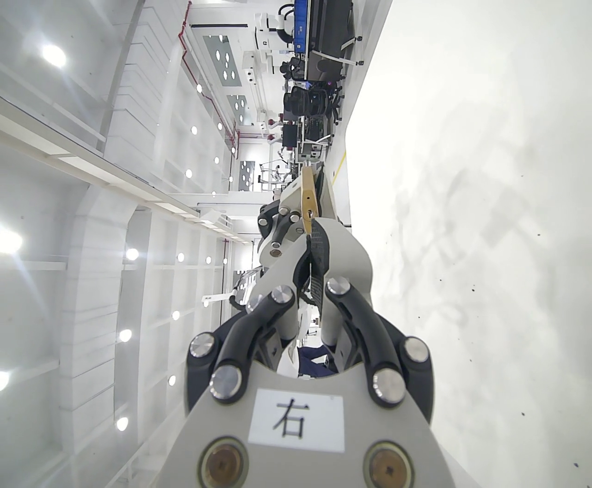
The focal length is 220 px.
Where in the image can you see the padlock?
(306, 196)

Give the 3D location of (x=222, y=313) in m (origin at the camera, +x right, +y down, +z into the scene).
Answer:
(-2.305, 2.432, 6.518)

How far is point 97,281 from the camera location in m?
3.236

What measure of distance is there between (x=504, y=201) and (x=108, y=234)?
15.130 ft

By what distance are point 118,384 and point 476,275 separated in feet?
17.932

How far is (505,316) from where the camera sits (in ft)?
0.515

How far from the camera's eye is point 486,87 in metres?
0.166

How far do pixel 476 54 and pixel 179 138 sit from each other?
597.6 cm

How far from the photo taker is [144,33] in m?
3.621

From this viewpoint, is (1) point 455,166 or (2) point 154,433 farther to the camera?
(2) point 154,433

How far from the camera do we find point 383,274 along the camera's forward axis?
1.262ft

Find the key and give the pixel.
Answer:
[306, 228]

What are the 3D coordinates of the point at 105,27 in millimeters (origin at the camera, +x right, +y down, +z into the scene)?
(-3245, -3387, 3210)

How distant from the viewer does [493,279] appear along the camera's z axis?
0.168 metres

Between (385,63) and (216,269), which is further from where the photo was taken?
(216,269)

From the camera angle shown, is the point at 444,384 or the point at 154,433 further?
the point at 154,433

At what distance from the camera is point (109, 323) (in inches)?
133.50

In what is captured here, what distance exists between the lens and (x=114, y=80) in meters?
3.403

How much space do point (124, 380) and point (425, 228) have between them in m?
5.399
